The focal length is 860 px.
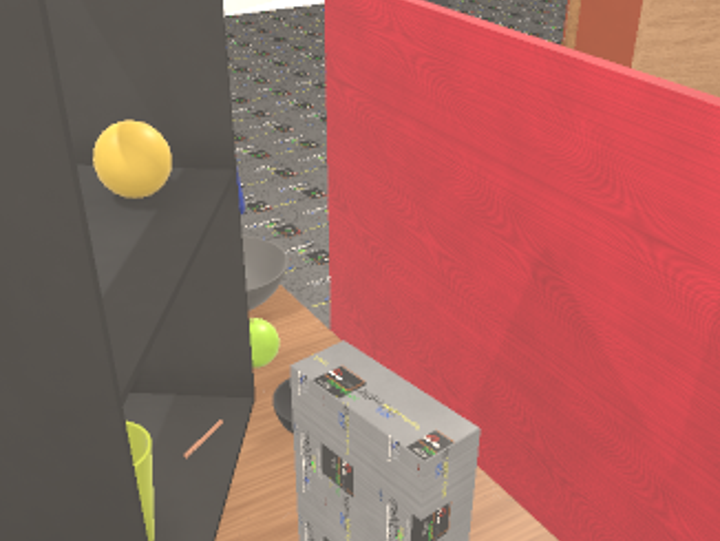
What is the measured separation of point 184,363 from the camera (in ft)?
3.133

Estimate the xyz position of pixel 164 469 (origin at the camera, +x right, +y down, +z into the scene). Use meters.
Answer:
(-0.200, 0.204, 0.865)

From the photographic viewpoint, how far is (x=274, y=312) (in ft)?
3.780

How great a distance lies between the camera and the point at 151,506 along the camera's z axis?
0.754m

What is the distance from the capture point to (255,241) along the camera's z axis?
121.6cm

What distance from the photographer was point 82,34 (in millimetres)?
789

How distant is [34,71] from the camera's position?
0.419 metres

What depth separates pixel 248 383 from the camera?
3.156 ft

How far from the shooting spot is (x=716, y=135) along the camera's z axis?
0.757 m

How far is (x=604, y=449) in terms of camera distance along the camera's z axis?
3.210 ft
